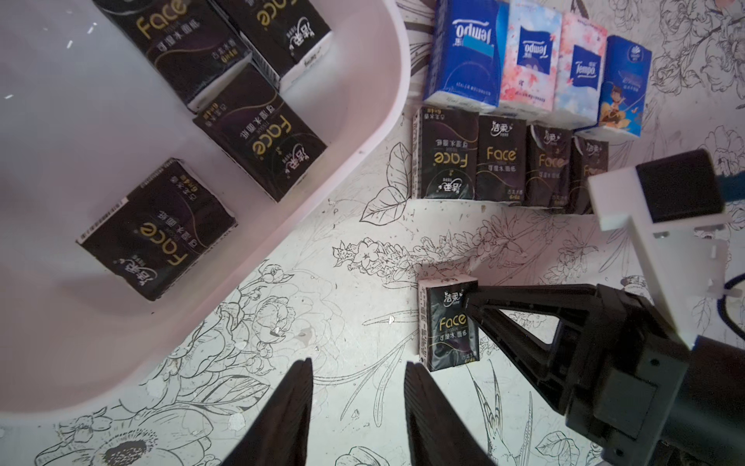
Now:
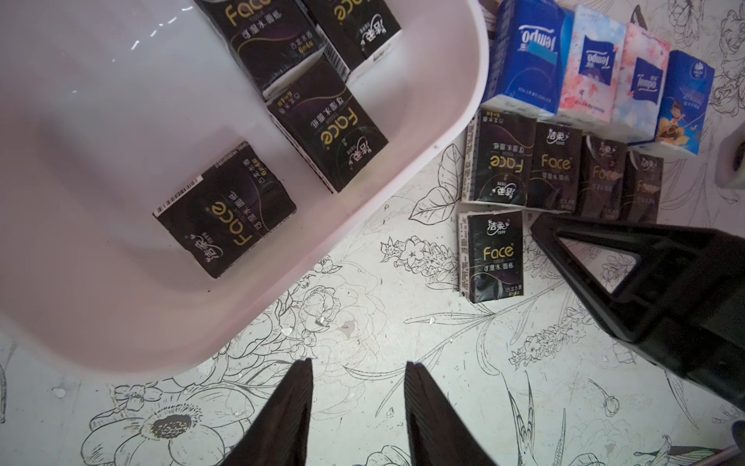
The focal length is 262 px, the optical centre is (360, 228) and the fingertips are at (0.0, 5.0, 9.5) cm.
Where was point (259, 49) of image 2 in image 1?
[178, 61]
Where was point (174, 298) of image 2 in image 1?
[113, 324]
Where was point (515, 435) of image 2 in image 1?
[483, 422]
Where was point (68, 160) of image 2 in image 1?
out of view
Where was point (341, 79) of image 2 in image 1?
[272, 86]
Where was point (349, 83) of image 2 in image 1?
[284, 89]
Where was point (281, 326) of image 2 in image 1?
[235, 340]
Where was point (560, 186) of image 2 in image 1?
[507, 177]
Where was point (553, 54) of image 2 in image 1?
[489, 47]
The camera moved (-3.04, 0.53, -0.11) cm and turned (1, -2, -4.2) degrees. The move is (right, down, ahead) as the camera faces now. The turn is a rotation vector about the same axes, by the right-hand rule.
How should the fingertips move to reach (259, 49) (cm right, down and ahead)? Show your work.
In image 1: (178, 61)
Lens distortion: small
With the camera's turn undone = (178, 61) rotated by (-1, 2, 4.2) degrees = (205, 59)
Shift in x = 205 - 259 = -54 px
Pixels from centre = 205 - 360 = -155 px
Depth = (focal length × move right - pixels from centre × move ahead) / shift = (262 × (-3.04) - (-155) × (-0.11)) / (-54) = (-796.48 - 17.05) / (-54) = -813.53 / (-54) = 15.1 cm
Right of the camera ≈ -5.8 cm
Down from the camera ≈ -9.7 cm
Offset = (right, down, depth) - fingertips = (-5.8, -9.7, 15.1) - (0.0, 5.0, 9.5) = (-5.8, -14.7, 5.6) cm
Would the fingertips close on that exact spot? no
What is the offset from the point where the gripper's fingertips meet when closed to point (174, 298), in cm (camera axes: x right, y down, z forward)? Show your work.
In image 1: (113, 324)
Lens distortion: small
With the camera's turn undone = (113, 324) rotated by (-1, 2, 4.2) degrees = (122, 308)
Shift in x = 122 - 174 = -52 px
Pixels from centre = 122 - 360 = -238 px
Depth = (focal length × move right - pixels from centre × move ahead) / shift = (262 × (-3.04) - (-238) × (-0.11)) / (-52) = (-796.48 - 26.18) / (-52) = -822.66 / (-52) = 15.8 cm
Right of the camera ≈ -11.2 cm
Down from the camera ≈ 4.0 cm
Offset = (right, down, depth) - fingertips = (-11.2, 4.0, 15.8) - (0.0, 5.0, 9.5) = (-11.2, -1.0, 6.3) cm
Would the fingertips close on that exact spot? no
